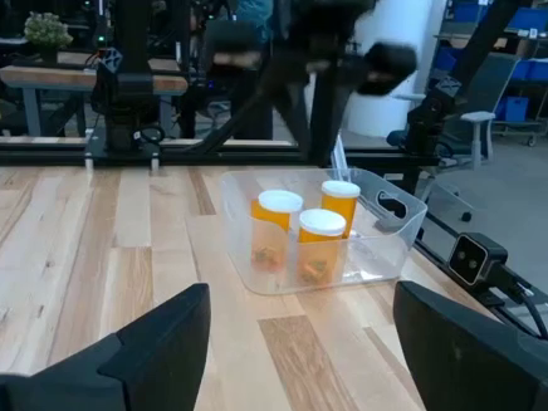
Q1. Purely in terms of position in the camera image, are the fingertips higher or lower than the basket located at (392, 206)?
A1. Lower

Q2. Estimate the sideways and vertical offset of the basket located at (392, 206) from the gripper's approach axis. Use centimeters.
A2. Right: 13 centimeters, down: 8 centimeters

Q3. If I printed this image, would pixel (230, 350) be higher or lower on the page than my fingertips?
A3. Lower

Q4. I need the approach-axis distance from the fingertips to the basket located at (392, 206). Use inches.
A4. 14 inches

